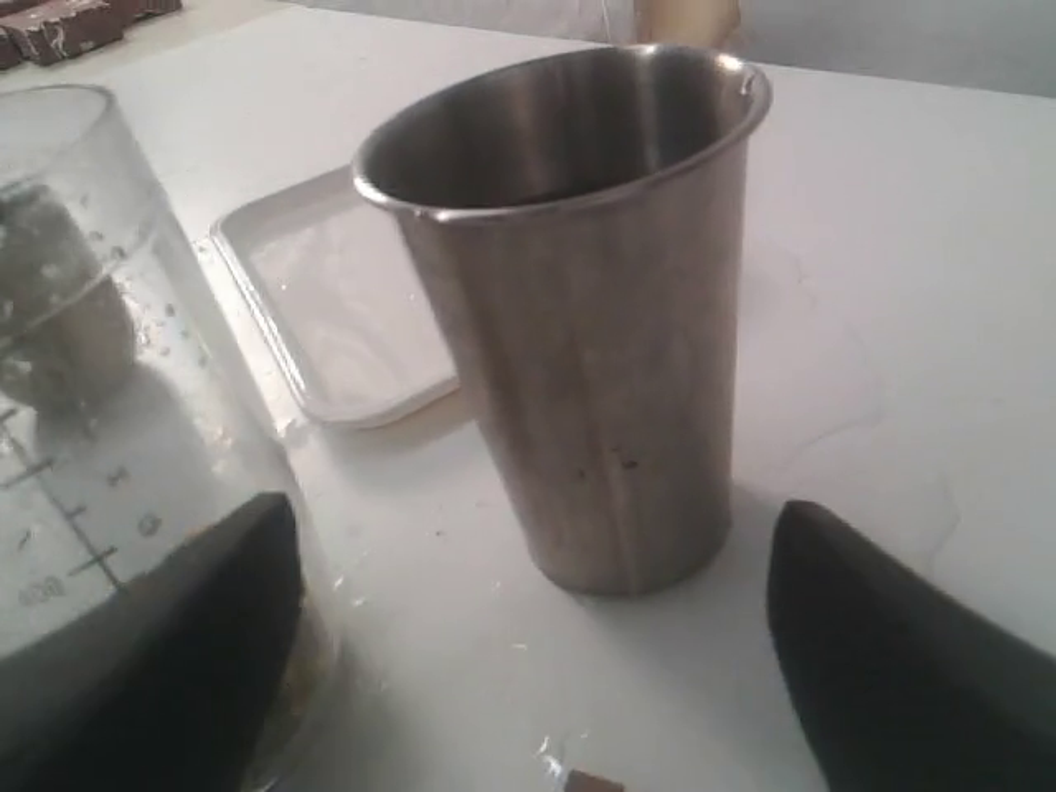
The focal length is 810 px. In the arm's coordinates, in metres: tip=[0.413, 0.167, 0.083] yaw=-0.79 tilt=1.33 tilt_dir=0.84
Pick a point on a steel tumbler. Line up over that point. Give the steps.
Steel tumbler: pixel (578, 330)
Where the gripper would land: below the image
Error right in the image: about 0.011 m
Error up in the image: about 0.047 m
Image right, in the arm's axes = (cos(yaw), sin(yaw)) = (cos(-0.79), sin(-0.79)) = (0.704, -0.710)
Image up, in the arm's axes = (-sin(yaw), cos(yaw)) = (0.710, 0.704)
Move = error right * image right + error up * image up = 0.011 * (0.704, -0.710) + 0.047 * (0.710, 0.704) = (0.041, 0.025) m
Goal = tip + move = (0.413, 0.167) + (0.041, 0.025) = (0.454, 0.192) m
Distance to move = sqrt(0.041^2 + 0.025^2) = 0.048 m
Already lined up (within 0.02 m)? 0.048 >= 0.02, so no
